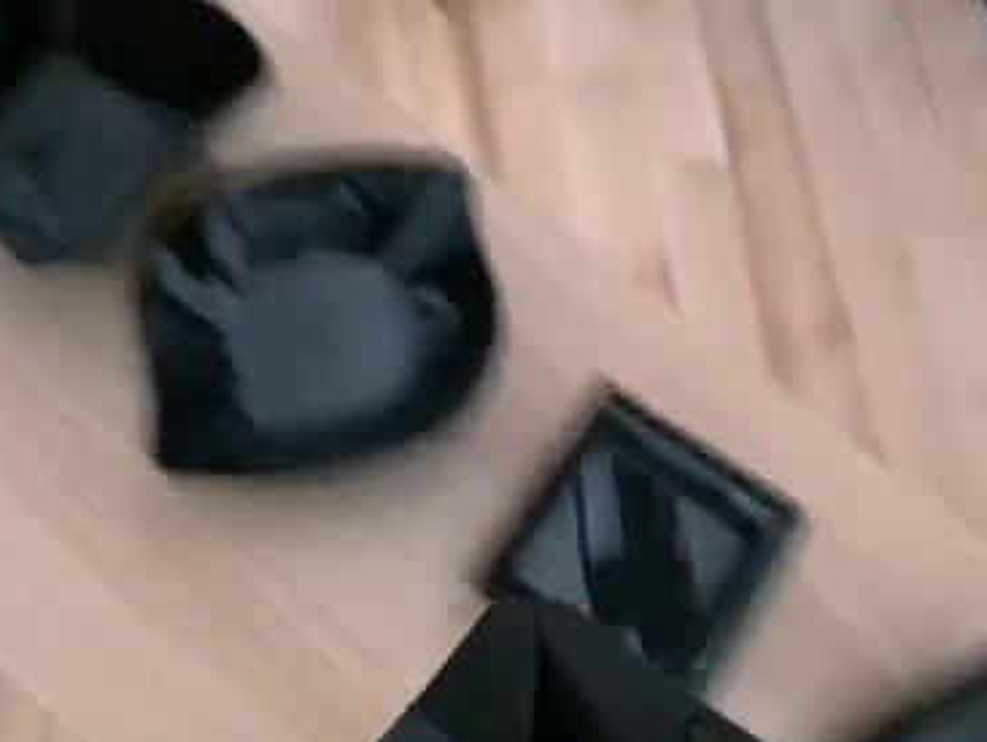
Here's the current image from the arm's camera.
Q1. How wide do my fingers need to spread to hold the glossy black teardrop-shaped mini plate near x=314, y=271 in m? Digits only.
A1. 0.089

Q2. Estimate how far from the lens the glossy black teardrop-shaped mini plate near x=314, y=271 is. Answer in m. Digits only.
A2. 0.221

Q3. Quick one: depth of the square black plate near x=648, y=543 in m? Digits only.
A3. 0.221

